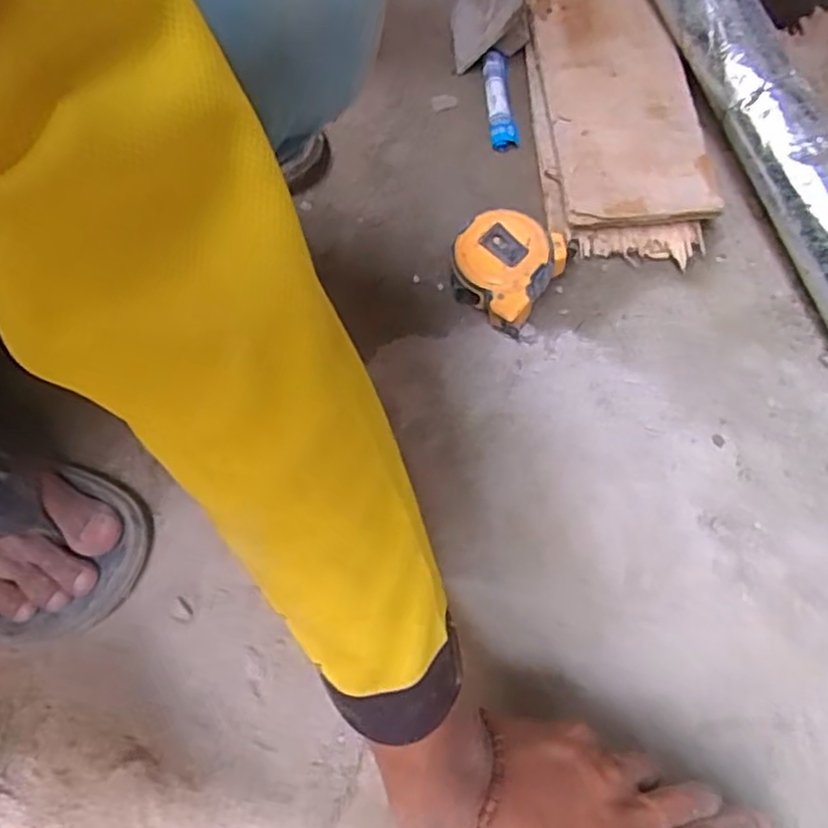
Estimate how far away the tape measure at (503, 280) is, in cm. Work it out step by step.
Edge pixels: (534, 219), (471, 306)
Physical size: about 8.1 cm
Size in the image = sqrt((534 - 471)^2 + (306 - 219)^2) = 107 px
Focal length: about 700 px
Distance from the camera = focal length * physical size / size in the image = 700 * 8.1 / 107 = 53.0 cm
